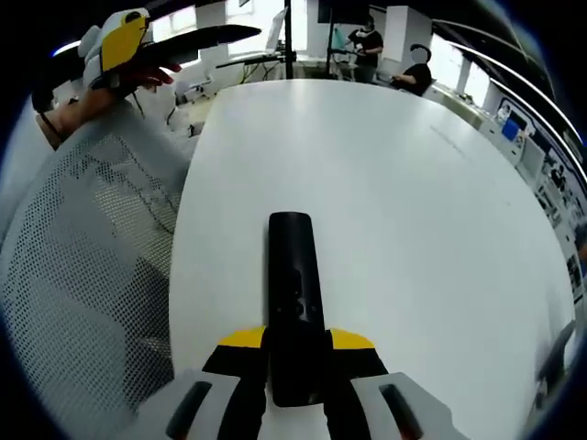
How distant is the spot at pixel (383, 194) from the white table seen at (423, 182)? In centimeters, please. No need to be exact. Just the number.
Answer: 8
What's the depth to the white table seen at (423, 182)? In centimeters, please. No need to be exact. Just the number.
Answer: 22
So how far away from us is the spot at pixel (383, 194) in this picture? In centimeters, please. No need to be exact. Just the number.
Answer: 20
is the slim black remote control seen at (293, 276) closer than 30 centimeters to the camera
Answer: Yes.
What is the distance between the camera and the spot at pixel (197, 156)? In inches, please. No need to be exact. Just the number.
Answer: 10
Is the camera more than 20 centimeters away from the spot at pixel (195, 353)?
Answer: No.
